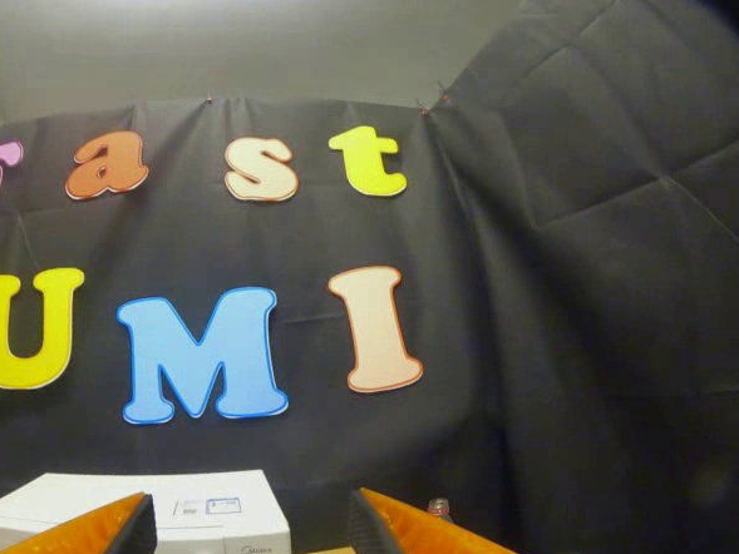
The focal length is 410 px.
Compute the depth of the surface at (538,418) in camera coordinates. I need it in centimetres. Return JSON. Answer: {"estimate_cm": 70.1}
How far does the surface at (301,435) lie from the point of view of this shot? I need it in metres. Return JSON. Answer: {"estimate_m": 0.737}
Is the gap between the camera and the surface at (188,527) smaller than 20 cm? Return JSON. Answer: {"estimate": false}
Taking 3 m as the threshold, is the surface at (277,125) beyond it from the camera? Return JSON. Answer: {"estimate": false}
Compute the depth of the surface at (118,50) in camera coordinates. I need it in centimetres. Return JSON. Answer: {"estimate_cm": 191.3}
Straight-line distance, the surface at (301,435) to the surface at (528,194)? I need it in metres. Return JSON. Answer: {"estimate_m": 0.730}
